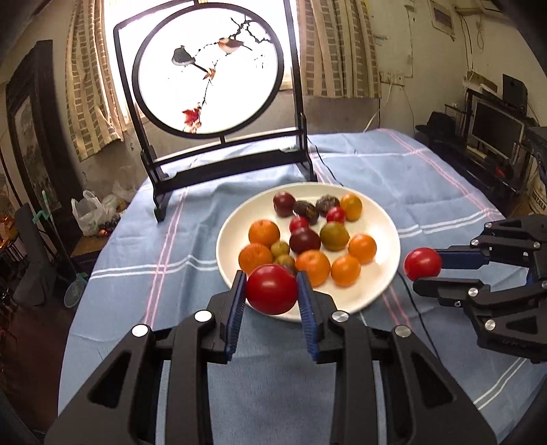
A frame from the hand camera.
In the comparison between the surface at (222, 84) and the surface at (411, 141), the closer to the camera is the surface at (222, 84).
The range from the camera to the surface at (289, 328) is 21.5 centimeters.
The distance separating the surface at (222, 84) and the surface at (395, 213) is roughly 40.6 centimeters.
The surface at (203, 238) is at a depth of 33.8 centimeters.
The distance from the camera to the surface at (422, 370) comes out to 4.5 centimeters.
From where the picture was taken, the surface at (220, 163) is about 43.6 centimeters away.
